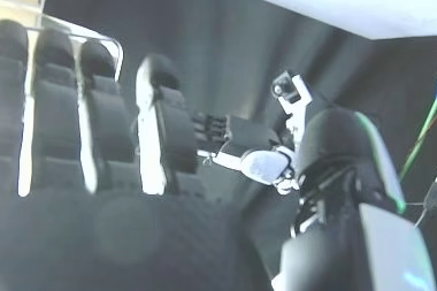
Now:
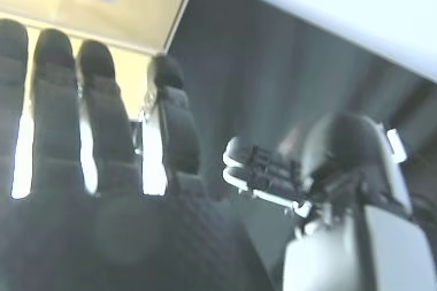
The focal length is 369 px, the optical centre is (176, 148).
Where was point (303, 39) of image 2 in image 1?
[219, 5]
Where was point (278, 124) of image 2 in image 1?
[209, 90]
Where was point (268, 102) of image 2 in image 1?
[196, 70]
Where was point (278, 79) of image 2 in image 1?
[202, 47]
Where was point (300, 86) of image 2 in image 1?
[223, 51]
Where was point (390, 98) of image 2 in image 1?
[306, 50]
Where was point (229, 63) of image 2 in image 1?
[153, 37]
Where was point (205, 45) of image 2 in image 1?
[127, 22]
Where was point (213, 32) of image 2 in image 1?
[133, 8]
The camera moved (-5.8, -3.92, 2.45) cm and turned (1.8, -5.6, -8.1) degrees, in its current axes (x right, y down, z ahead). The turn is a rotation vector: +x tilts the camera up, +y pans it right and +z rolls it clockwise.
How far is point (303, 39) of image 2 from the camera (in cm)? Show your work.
Match in image 1: (219, 5)
Lens distortion: small
Without the rotation = (219, 5) rotated by (-1.8, 5.6, 8.1) degrees = (274, 26)
Disparity in x = 274 - 303 = -29 px
Pixels from centre = 274 - 176 = 98 px
Depth = (focal length · move right - pixels from centre · move ahead) / disparity = (369 · (-5.8) - 98 · 2.45) / (-29) = (-2140.2 - 240.1) / (-29) = -2380.3 / (-29) = 82.1 cm
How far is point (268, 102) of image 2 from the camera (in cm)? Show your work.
Match in image 1: (196, 70)
Lens distortion: small
Without the rotation = (196, 70) rotated by (-1.8, 5.6, 8.1) degrees = (242, 87)
Disparity in x = 242 - 268 = -26 px
Pixels from centre = 242 - 176 = 66 px
Depth = (focal length · move right - pixels from centre · move ahead) / disparity = (369 · (-5.8) - 66 · 2.45) / (-26) = (-2140.2 - 161.7) / (-26) = -2301.9 / (-26) = 88.5 cm
